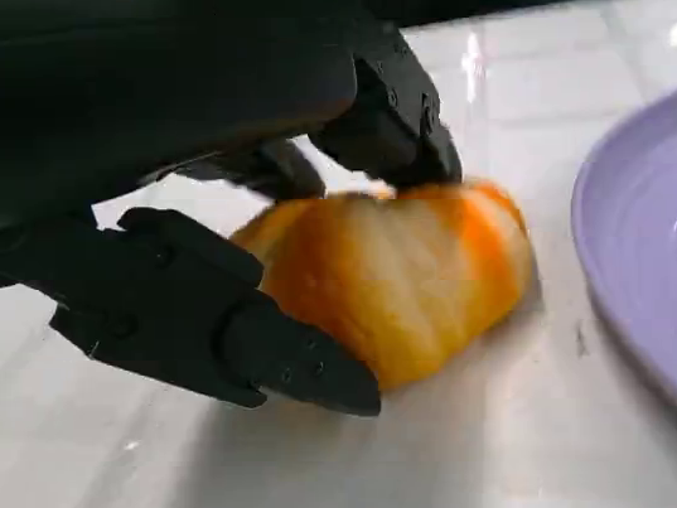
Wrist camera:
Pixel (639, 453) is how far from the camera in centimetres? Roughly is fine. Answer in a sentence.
It's roughly 12 cm from the lens.

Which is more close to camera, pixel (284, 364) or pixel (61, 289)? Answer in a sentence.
Pixel (61, 289) is the nearer one.

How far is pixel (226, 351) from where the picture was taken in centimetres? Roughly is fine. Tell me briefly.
Somewhere near 9 cm.

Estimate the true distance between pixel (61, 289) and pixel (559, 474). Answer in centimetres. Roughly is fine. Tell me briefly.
Roughly 12 cm.

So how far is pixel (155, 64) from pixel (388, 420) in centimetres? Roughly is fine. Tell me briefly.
Best guess: 12 cm.

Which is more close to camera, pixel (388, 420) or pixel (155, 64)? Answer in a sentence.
Pixel (155, 64) is closer.

